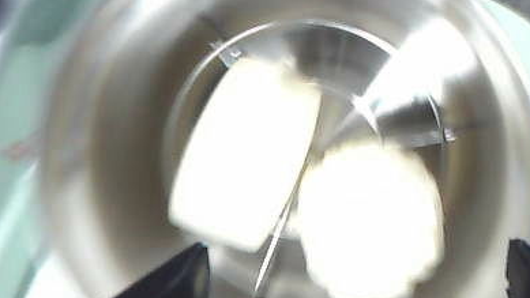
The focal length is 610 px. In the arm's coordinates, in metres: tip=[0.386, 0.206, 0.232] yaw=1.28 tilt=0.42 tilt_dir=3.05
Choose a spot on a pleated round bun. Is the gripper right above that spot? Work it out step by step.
Pleated round bun: pixel (372, 223)
Going straight down, the gripper lands at: (379, 214)
Error right in the image ≈ -0.002 m
Error up in the image ≈ -0.003 m
Image right, in the arm's axes = (cos(yaw), sin(yaw)) = (cos(1.28), sin(1.28)) = (0.287, 0.958)
Image up, in the arm's axes = (-sin(yaw), cos(yaw)) = (-0.958, 0.287)
Move = error right × image right + error up × image up = -0.002 × (0.287, 0.958) + (-0.003) × (-0.958, 0.287) = (0.002, -0.003) m
New position = tip + move = (0.386, 0.206) + (0.002, -0.003) = (0.388, 0.203) m
Length of the move = √(0.002² + (-0.003)²) = 0.004 m
Lined up (within 0.02 m)? 0.004 < 0.02, so yes
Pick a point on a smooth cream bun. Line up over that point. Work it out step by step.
Smooth cream bun: pixel (245, 150)
Going straight down, the gripper lands at: (379, 214)
Error right in the image ≈ -0.043 m
Error up in the image ≈ 0.022 m
Image right, in the arm's axes = (cos(yaw), sin(yaw)) = (cos(1.28), sin(1.28)) = (0.287, 0.958)
Image up, in the arm's axes = (-sin(yaw), cos(yaw)) = (-0.958, 0.287)
Move = error right × image right + error up × image up = -0.043 × (0.287, 0.958) + 0.022 × (-0.958, 0.287) = (-0.033, -0.035) m
New position = tip + move = (0.386, 0.206) + (-0.033, -0.035) = (0.353, 0.171) m
Length of the move = √((-0.033)² + (-0.035)²) = 0.048 m
Already lined up (within 0.02 m)? 0.048 ≥ 0.02, so no
